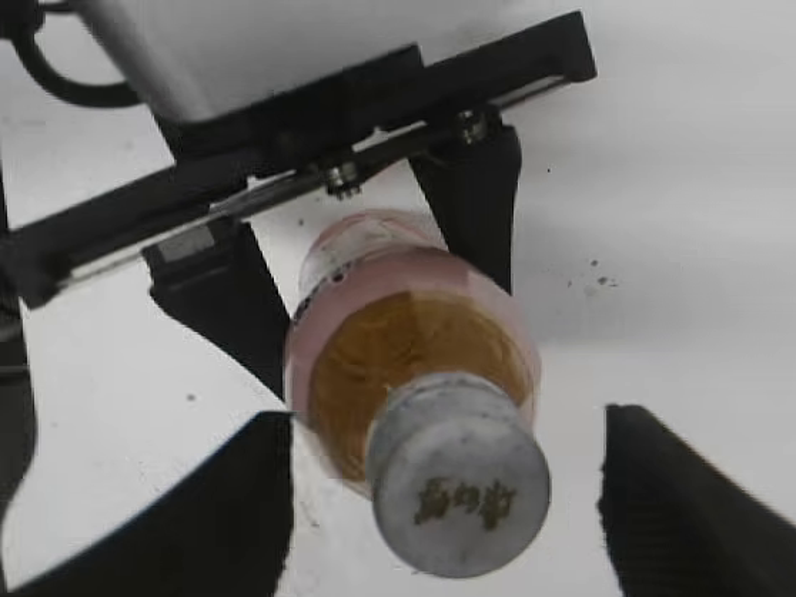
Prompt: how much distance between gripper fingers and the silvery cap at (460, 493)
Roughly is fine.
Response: ~1 cm

